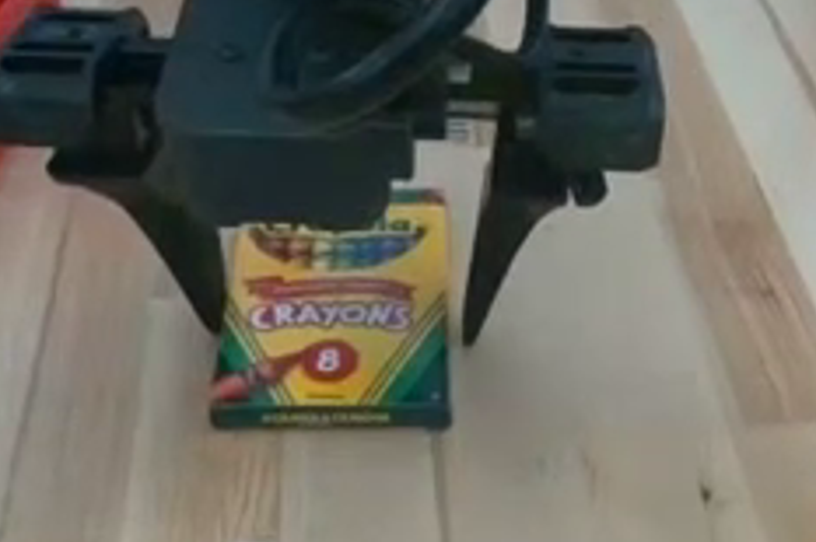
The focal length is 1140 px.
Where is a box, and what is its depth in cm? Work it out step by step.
Pixel: (334, 330)
Opposite edges: (225, 307), (450, 307)
Apparent span = 450 − 225 = 225 px
Actual span ≈ 7.2 cm
Distance from the camera = focal length × actual span / apparent span = 1140 × 7.2 / 225 = 36.5 cm
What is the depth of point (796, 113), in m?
0.47
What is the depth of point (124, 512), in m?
0.32
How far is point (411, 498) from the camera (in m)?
0.32
